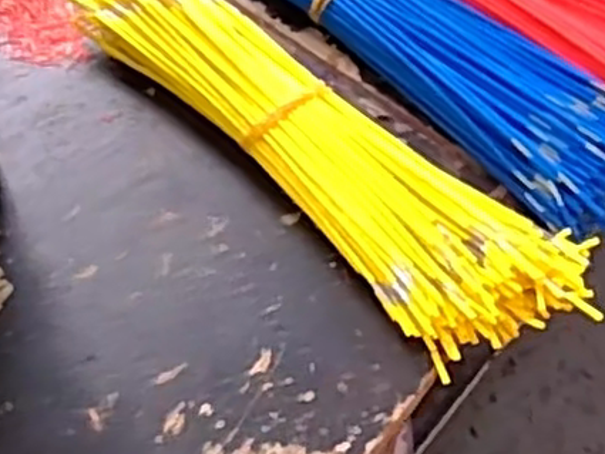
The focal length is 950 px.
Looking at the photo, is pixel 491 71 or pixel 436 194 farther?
pixel 491 71

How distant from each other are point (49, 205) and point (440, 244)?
174 mm

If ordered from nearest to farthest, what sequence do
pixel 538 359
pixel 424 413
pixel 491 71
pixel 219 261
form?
pixel 219 261 < pixel 491 71 < pixel 424 413 < pixel 538 359

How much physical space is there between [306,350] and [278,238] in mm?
54

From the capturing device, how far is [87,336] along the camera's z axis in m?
0.39

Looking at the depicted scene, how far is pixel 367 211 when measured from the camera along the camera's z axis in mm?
402

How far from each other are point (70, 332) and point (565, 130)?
23.7cm

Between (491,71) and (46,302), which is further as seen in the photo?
(491,71)

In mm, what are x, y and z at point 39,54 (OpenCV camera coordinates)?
(-132, -86, 466)

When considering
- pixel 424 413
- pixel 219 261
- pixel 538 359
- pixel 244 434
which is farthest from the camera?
pixel 538 359

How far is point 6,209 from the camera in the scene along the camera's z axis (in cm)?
42.2

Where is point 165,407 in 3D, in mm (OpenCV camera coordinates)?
(-54, 72, 377)

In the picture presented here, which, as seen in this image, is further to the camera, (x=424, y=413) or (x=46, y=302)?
(x=424, y=413)

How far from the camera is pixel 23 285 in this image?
1.329 ft

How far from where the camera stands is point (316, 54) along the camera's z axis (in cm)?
47.4

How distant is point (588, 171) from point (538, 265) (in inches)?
2.45

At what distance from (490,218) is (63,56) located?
22.4cm

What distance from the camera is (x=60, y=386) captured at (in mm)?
380

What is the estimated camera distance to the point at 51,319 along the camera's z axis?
39.7 centimetres

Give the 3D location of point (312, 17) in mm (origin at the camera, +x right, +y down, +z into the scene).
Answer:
(5, -105, 473)

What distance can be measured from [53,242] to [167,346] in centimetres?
7.3

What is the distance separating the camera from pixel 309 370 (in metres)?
0.39

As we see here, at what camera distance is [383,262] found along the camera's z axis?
0.39 m
